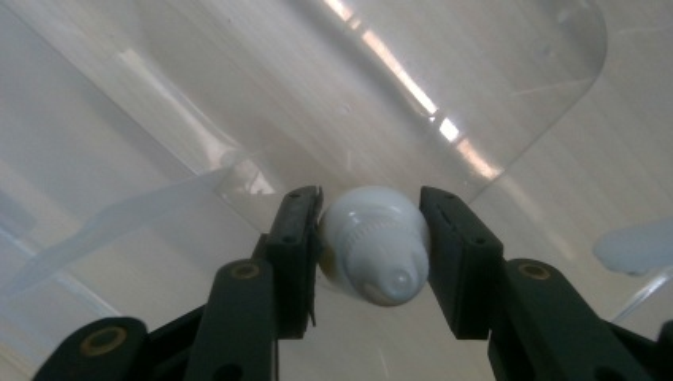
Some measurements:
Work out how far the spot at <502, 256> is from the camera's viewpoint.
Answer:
Approximately 2.9 in.
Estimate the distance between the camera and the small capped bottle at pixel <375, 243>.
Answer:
Approximately 3.0 in.
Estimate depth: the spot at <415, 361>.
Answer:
Approximately 7.3 in.
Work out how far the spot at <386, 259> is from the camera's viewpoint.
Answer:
Approximately 2.9 in.
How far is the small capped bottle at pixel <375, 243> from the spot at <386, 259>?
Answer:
Approximately 0.2 in.
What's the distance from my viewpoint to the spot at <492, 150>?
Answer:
Approximately 6.4 in.
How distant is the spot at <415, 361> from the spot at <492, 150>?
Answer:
Approximately 4.7 in.
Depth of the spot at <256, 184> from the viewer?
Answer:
Approximately 6.5 in.
